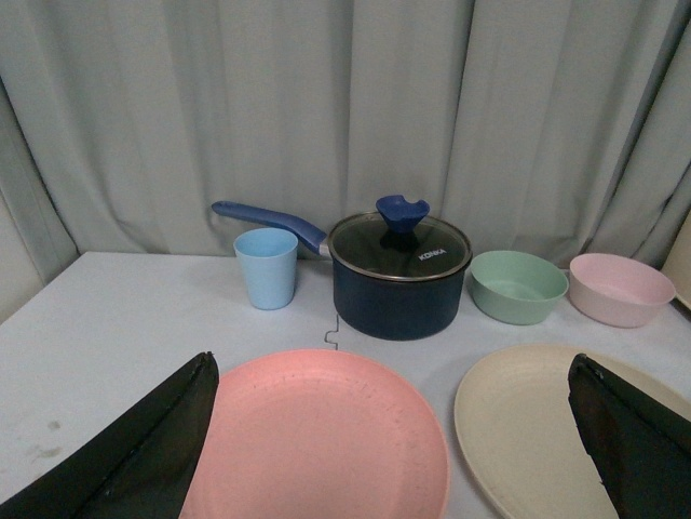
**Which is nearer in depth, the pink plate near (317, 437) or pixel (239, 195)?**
The pink plate near (317, 437).

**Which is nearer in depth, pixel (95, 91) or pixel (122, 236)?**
Pixel (95, 91).

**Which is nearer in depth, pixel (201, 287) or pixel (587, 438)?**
Pixel (587, 438).

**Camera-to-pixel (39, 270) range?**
0.571 metres.

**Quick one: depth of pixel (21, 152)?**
0.532 metres.

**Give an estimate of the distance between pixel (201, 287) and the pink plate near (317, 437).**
0.292 metres.

